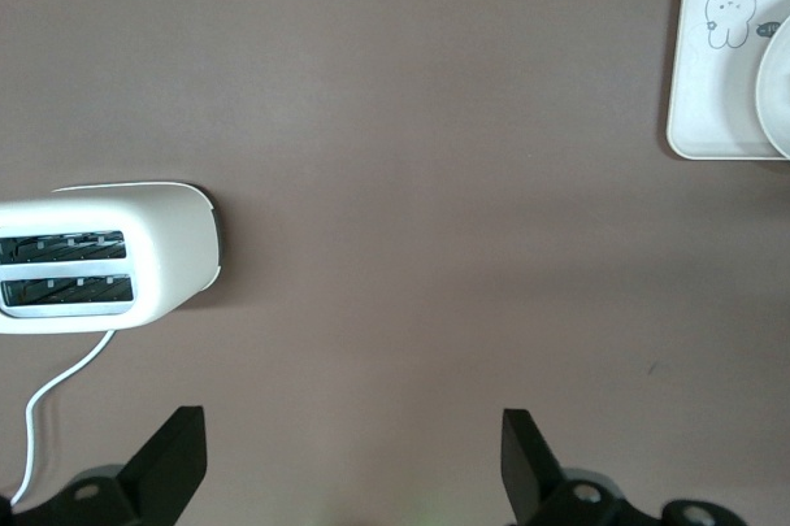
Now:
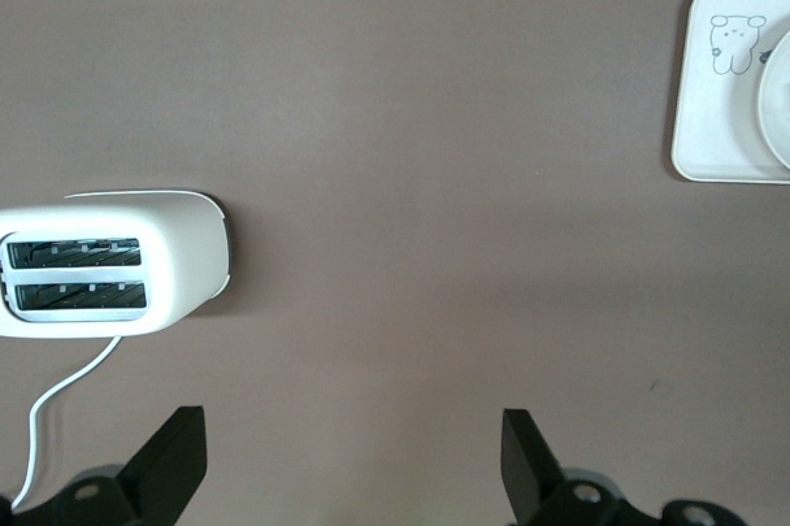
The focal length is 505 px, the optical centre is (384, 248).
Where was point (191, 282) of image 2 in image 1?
[179, 274]
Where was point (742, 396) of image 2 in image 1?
[742, 377]
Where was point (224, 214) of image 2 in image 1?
[212, 205]
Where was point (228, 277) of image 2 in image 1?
[218, 268]
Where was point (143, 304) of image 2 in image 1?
[130, 297]
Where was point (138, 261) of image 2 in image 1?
[123, 254]
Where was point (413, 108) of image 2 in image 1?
[402, 92]
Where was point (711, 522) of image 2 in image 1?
on the gripper
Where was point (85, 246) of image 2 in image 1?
[71, 240]
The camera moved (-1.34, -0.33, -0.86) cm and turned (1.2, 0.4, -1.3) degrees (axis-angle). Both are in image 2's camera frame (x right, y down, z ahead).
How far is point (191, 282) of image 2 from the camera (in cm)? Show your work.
In image 1: (179, 274)
Lens distortion: small
Corrected for the turn = (179, 274) rotated by (-1.2, -0.4, 1.3) degrees = (174, 280)
Disparity in x = 174 − 191 = -17 px
Pixels from centre = 174 − 384 = -210 px
Depth = (focal length × move right − pixels from centre × move ahead) / disparity = (505 × (-1.34) − (-210) × (-0.86)) / (-17) = (-676.7 − 180.6) / (-17) = -857.3 / (-17) = 50.4 cm
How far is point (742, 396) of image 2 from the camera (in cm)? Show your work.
In image 1: (742, 377)
Lens distortion: small
Corrected for the turn = (742, 377) rotated by (-1.2, -0.4, 1.3) degrees = (736, 396)
Disparity in x = 736 − 742 = -6 px, too small to triangulate
Estimated depth ≈ 64.1 cm
